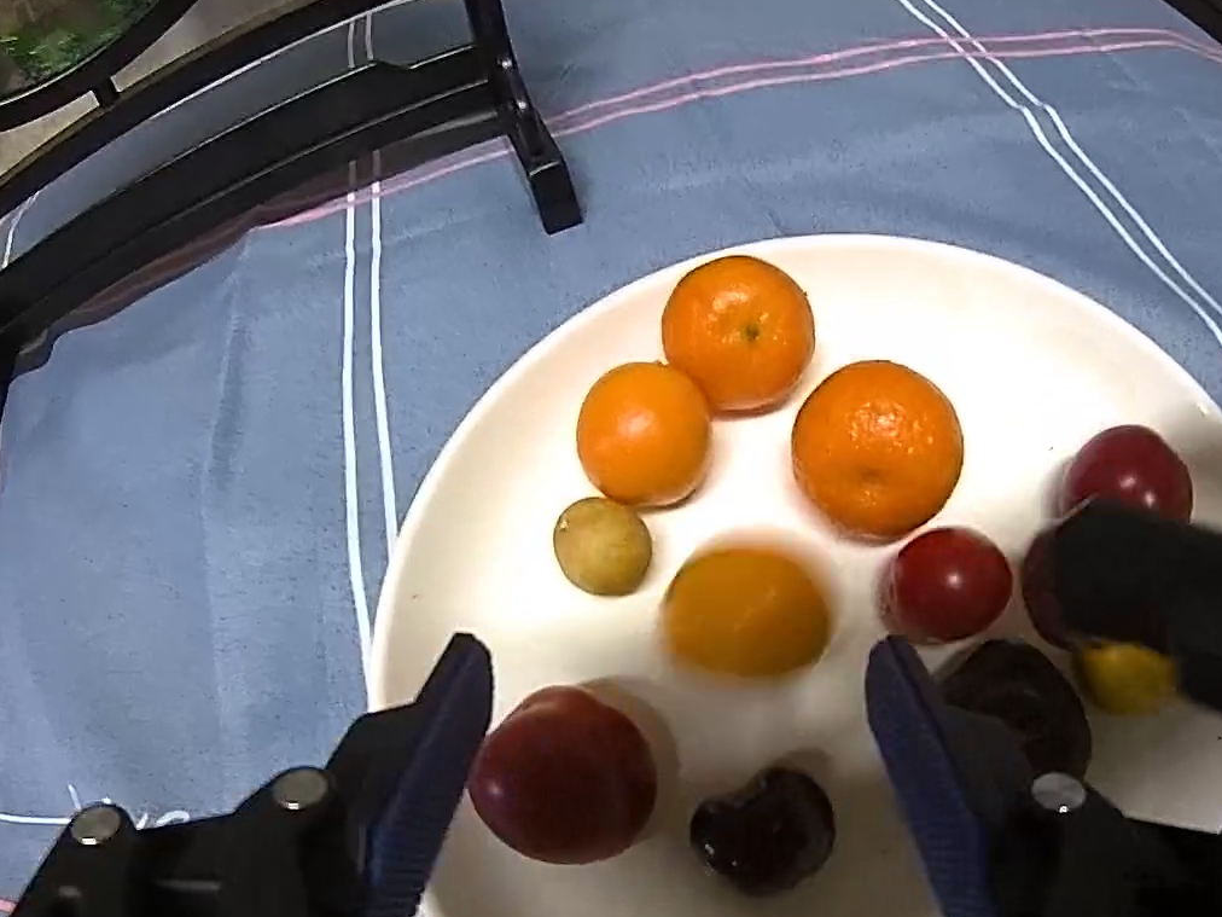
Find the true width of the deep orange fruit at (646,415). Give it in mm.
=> 35 mm.
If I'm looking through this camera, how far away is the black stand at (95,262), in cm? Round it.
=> 27 cm.
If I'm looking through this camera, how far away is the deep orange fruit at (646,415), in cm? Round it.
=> 19 cm.
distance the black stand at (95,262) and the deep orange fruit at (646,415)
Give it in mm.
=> 302 mm.
